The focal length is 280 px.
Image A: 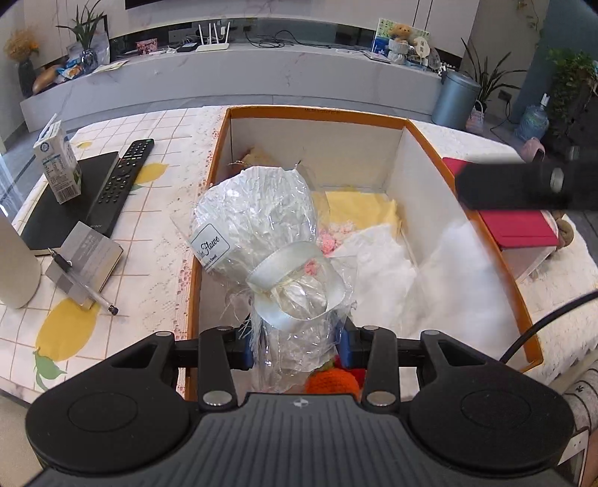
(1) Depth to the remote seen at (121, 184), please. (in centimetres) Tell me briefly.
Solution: The depth is 32.9 centimeters.
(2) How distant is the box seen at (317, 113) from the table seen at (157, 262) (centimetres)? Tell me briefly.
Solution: Roughly 23.9 centimeters.
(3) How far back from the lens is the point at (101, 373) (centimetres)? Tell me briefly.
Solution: It's roughly 5.9 centimeters from the lens.
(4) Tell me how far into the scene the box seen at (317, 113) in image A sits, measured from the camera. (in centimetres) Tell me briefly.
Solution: Its depth is about 28.2 centimeters.
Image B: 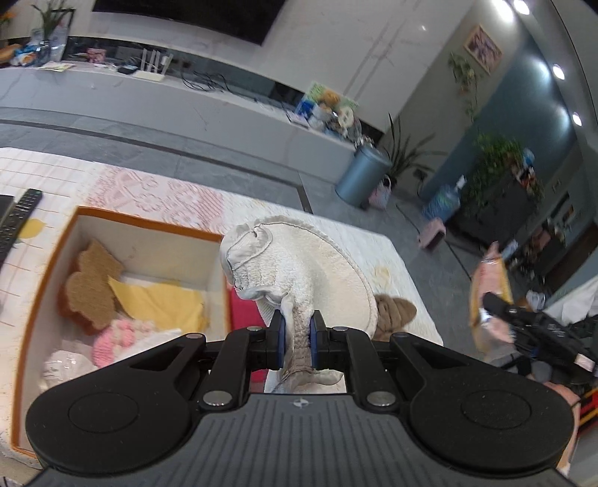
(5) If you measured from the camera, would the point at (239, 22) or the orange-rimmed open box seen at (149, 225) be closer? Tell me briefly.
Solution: The orange-rimmed open box seen at (149, 225) is closer.
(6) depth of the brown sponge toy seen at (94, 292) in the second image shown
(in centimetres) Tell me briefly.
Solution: It's about 26.3 centimeters away.
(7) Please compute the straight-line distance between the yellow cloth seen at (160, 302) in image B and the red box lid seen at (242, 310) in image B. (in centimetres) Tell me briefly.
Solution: roughly 15.0 centimeters
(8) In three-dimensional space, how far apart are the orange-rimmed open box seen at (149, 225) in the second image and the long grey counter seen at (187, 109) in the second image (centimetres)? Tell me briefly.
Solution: I get 144.7 centimeters.
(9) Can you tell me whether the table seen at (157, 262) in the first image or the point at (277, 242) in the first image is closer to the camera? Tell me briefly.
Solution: The point at (277, 242) in the first image, it seems.
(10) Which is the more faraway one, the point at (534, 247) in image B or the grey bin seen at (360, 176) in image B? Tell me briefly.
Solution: It would be the point at (534, 247) in image B.
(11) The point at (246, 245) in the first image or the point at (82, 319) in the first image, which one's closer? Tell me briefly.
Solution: That would be the point at (246, 245) in the first image.
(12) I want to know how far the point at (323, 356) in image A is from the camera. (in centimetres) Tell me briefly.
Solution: I'd say 11.6 centimeters.
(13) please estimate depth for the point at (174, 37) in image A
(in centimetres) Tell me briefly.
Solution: Maybe 128.4 centimeters.
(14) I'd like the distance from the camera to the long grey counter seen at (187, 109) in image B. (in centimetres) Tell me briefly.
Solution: It's about 141.8 centimeters away.
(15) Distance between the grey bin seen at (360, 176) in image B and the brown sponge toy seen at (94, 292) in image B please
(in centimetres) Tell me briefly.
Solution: About 174.3 centimeters, straight-line.
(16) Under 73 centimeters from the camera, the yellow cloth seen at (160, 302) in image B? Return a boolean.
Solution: True
